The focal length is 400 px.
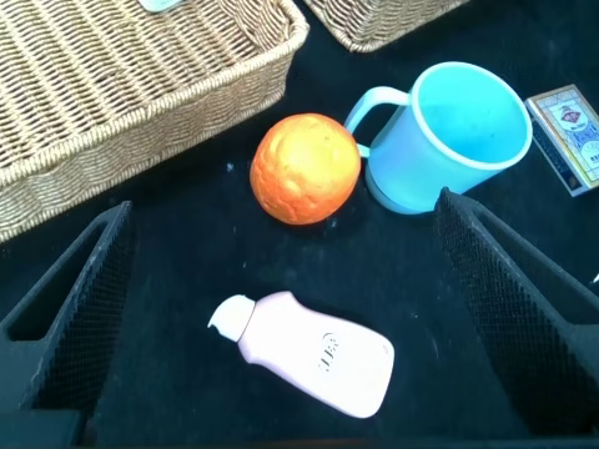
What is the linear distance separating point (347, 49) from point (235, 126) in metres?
0.14

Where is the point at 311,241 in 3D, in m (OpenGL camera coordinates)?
(0.008, -0.013, -0.306)

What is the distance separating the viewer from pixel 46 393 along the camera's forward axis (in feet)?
0.21

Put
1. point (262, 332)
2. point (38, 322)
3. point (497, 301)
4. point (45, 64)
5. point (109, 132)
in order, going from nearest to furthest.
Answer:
point (38, 322) → point (497, 301) → point (109, 132) → point (262, 332) → point (45, 64)

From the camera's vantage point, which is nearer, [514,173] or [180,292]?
[180,292]

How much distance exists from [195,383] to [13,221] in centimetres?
15.5

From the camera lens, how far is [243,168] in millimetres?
312

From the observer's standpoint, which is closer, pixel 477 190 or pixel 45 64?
pixel 45 64

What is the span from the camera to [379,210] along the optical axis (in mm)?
332

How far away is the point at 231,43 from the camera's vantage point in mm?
344

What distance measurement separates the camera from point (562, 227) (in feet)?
1.23

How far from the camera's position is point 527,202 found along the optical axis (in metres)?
0.37

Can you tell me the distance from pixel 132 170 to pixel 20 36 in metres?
0.15

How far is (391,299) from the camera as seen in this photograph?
307mm

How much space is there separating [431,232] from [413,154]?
95 millimetres

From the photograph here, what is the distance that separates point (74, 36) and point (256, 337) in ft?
0.90

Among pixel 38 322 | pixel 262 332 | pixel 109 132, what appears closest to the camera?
pixel 38 322

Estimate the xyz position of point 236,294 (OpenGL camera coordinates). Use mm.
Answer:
(-44, -49, -276)

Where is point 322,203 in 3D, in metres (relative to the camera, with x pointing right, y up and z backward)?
(0.014, 0.013, -0.262)

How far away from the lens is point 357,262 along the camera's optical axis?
31.0 cm

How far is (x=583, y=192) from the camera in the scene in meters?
0.39

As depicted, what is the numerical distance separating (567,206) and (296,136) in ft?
0.90

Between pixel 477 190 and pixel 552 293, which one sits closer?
pixel 552 293
